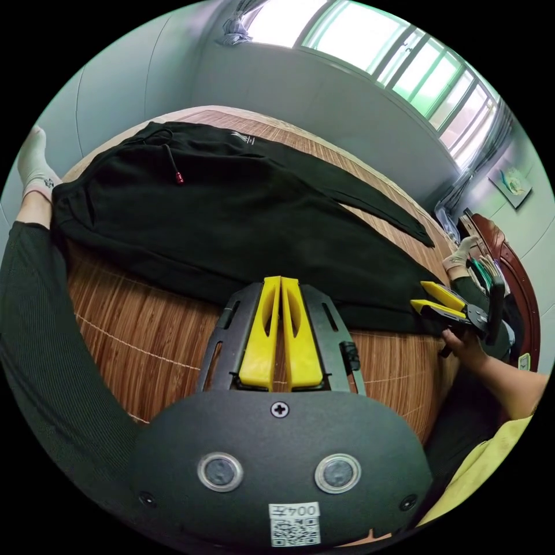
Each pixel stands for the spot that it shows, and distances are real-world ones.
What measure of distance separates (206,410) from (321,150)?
2.842ft

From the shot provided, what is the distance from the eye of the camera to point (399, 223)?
483mm

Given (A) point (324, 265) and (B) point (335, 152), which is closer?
(A) point (324, 265)

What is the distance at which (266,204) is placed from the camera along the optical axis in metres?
0.252

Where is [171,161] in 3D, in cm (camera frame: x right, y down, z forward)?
(-18.7, -21.0, 19.4)

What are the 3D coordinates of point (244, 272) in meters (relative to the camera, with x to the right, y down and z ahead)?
(-0.042, -0.013, 0.190)

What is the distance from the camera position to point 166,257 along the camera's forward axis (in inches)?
6.31

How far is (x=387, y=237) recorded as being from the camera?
1.239 ft

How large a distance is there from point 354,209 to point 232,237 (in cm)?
33.5

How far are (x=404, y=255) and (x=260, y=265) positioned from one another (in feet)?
1.318

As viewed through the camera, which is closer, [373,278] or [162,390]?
[162,390]

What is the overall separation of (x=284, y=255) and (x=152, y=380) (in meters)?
0.218

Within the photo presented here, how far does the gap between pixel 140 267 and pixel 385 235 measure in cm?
51.9

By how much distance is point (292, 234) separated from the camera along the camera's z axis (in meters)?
0.241

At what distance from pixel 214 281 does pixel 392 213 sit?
0.659 meters

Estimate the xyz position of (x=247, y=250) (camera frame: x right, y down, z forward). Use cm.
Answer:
(-4.1, -4.1, 20.4)

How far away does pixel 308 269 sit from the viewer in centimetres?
22.1

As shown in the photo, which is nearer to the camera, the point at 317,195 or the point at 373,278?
the point at 373,278

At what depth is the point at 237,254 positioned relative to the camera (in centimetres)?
19.6

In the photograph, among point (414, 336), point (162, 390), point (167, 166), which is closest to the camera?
point (162, 390)

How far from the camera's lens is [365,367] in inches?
7.47

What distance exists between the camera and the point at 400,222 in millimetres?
493

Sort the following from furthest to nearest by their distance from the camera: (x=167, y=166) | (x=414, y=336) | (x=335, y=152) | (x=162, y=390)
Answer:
(x=335, y=152), (x=414, y=336), (x=167, y=166), (x=162, y=390)
